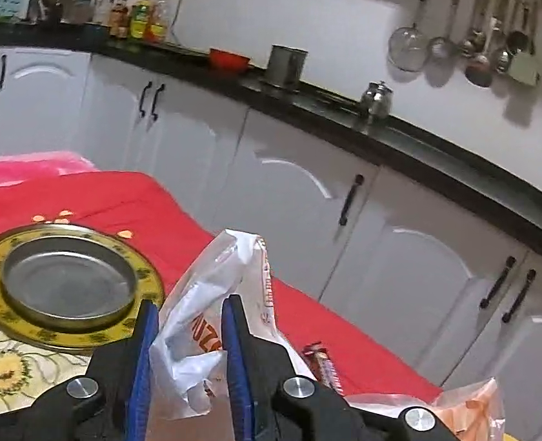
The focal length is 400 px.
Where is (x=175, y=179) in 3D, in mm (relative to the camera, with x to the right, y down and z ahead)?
(-304, -132, 1249)

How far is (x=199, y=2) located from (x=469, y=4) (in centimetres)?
127.2

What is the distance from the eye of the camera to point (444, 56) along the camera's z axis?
1.215 metres

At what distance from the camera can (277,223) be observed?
1.059 metres

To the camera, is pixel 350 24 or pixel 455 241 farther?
pixel 350 24

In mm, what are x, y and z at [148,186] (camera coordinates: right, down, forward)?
(-188, -53, 589)

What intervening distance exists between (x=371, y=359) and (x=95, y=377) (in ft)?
1.346

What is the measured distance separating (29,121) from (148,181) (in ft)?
3.515

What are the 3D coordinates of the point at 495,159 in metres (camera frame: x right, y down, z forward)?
(0.785, -0.201, 1.199)

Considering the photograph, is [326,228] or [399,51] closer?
[326,228]

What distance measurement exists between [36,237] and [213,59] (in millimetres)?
975

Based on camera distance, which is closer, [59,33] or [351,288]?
[351,288]

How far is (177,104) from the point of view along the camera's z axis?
1.197 m

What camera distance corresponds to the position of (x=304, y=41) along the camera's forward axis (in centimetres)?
150.8

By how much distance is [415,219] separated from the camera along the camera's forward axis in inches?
33.28

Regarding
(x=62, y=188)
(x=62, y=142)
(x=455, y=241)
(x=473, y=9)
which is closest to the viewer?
(x=62, y=188)

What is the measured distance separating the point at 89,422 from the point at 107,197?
0.507 m

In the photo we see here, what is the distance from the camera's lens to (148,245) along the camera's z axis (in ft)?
1.527

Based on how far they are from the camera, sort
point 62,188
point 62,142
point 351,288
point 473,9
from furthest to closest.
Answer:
point 62,142 → point 473,9 → point 351,288 → point 62,188

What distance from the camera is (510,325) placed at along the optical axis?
74.1cm

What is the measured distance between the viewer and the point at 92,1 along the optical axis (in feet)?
5.599

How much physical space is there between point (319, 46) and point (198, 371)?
1.577 metres

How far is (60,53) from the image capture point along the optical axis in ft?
4.252
